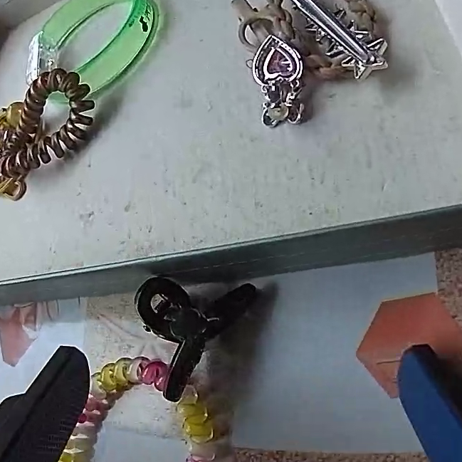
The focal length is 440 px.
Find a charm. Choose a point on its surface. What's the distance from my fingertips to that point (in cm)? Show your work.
Where the fingertips would meet: pixel (245, 356), depth ≈ 12.9 cm
Charm: pixel (279, 69), depth ≈ 15.0 cm
Ahead = object depth − fingertip depth = 15.0 − 12.9 = 2.1 cm
Right of the fingertips ≈ 1.3 cm
Down from the fingertips ≈ -9.7 cm
Total distance = √(ahead² + right² + down²) = √(2.1² + 1.3² + (-9.7)²) = 10.0 cm
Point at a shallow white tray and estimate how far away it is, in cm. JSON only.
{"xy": [433, 152], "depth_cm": 13.2}
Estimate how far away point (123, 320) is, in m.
0.157
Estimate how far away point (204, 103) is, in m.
0.168
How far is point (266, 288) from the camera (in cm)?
14.0
